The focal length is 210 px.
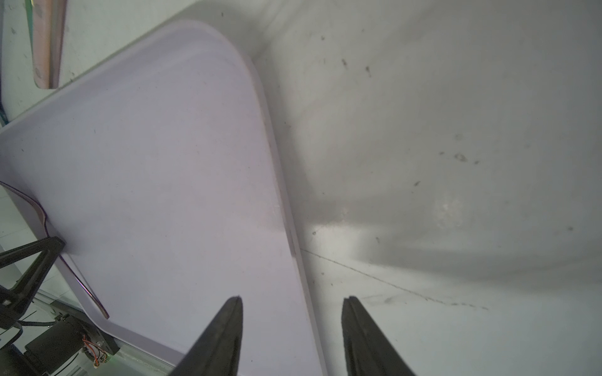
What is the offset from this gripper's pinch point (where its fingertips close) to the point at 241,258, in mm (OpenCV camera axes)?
(-36, -8, 45)

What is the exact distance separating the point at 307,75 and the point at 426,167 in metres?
0.06

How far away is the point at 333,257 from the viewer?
0.12 m

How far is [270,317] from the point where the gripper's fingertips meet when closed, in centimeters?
7.1

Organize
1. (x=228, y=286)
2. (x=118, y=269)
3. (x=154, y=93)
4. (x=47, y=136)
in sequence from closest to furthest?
(x=154, y=93), (x=228, y=286), (x=47, y=136), (x=118, y=269)

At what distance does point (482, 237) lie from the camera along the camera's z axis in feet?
0.28

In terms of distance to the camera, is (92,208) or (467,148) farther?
(92,208)

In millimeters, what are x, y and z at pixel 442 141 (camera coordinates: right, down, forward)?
(55, -16, 78)

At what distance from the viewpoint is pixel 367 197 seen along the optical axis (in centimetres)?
9.7

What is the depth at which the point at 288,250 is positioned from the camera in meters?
0.12

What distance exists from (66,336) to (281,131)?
0.55 meters

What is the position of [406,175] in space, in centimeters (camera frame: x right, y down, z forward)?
(4.6, -0.5, 8.7)

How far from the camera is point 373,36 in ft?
0.24

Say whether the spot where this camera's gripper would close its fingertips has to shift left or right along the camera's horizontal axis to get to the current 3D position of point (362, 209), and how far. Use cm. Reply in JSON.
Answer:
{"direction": "right", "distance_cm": 3.1}

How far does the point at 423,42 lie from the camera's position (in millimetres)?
71

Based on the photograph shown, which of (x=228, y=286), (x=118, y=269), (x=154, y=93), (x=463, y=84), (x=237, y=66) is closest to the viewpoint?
(x=463, y=84)

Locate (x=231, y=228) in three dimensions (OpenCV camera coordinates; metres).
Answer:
(-0.040, 0.023, 0.133)

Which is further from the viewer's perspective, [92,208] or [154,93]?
[92,208]

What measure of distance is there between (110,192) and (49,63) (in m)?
0.09

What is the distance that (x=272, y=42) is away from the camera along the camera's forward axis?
0.285 feet

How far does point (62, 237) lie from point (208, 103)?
11.78 inches

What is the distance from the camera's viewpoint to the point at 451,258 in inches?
3.64

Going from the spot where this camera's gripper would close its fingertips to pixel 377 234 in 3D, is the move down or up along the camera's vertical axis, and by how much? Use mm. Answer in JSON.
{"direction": "up", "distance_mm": 30}

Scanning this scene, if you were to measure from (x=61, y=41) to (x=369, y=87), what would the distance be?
0.642ft

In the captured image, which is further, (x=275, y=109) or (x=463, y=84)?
(x=275, y=109)

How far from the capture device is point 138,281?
8.47 inches

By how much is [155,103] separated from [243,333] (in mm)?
171
